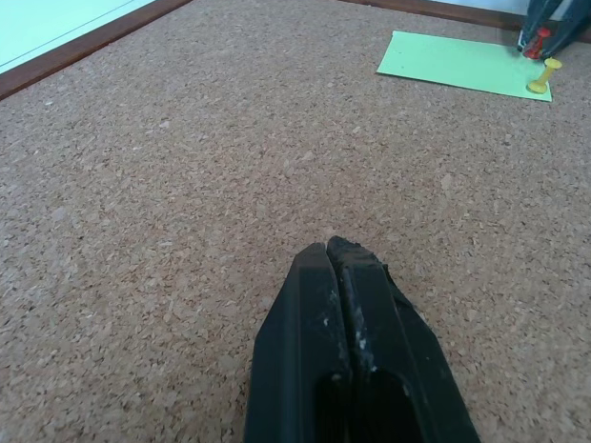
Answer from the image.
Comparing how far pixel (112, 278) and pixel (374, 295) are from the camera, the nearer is pixel (374, 295).
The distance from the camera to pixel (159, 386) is nine centimetres.
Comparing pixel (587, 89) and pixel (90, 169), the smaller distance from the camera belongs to pixel (90, 169).
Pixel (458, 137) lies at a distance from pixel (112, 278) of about thirteen centimetres.
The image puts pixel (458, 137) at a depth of fourteen centimetres.
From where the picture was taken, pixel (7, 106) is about seventeen centimetres away.
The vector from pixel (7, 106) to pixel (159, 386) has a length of fifteen centimetres.
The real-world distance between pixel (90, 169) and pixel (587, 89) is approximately twenty-two centimetres.
